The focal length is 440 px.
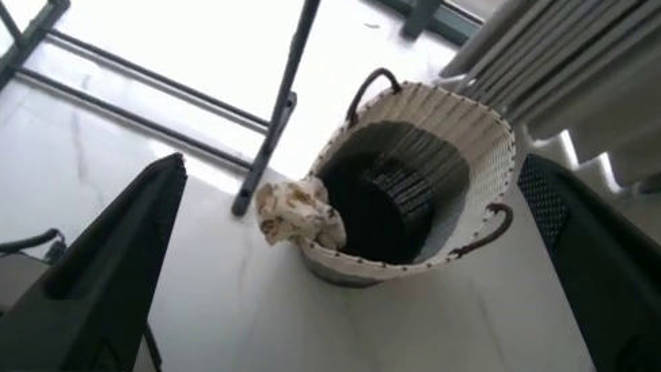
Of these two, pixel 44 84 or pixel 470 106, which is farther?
pixel 44 84

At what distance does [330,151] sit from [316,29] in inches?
27.32

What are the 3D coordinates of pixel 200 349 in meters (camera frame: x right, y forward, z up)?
(-0.315, 1.060, -0.396)

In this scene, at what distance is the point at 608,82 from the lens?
1.185m

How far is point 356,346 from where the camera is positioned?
1.154m

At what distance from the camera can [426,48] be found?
4.877 ft

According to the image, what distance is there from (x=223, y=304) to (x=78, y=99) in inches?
26.48

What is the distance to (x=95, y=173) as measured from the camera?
1108 millimetres

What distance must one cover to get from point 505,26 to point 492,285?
0.736 metres

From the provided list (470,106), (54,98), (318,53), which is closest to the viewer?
(470,106)

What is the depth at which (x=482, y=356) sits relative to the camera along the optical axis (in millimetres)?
1229

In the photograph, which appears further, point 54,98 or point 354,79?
point 354,79

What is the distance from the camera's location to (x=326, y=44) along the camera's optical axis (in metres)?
1.395

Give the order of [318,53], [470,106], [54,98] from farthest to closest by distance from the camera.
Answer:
[318,53]
[54,98]
[470,106]

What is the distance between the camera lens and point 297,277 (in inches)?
45.94

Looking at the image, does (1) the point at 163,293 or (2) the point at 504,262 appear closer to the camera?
(1) the point at 163,293

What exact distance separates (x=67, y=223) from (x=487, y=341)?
1155 millimetres

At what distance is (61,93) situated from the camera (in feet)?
3.759

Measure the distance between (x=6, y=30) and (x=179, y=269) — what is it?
0.816m

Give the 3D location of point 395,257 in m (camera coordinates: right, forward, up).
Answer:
(0.172, 1.170, -0.187)

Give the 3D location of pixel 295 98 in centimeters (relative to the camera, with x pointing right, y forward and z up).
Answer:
(-10.3, 128.3, 25.7)

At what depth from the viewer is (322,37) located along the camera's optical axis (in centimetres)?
140.0

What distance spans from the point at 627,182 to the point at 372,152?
35.74 inches
